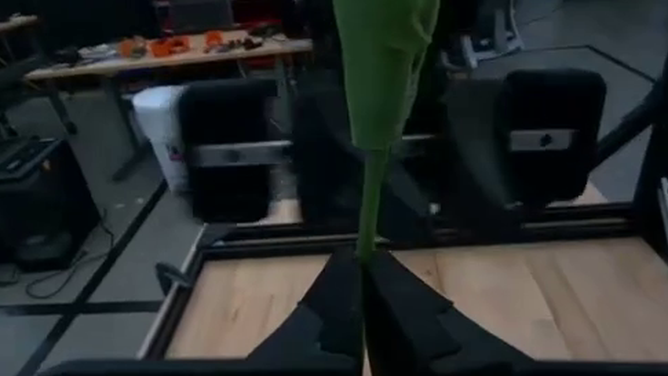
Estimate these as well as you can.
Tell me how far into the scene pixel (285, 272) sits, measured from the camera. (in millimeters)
730 millimeters
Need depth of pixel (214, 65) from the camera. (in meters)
2.838 meters
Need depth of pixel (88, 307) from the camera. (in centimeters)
194.1 centimeters
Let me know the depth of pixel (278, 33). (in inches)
115.3 inches
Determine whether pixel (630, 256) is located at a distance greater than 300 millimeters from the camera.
yes
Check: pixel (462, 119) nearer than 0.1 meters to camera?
no
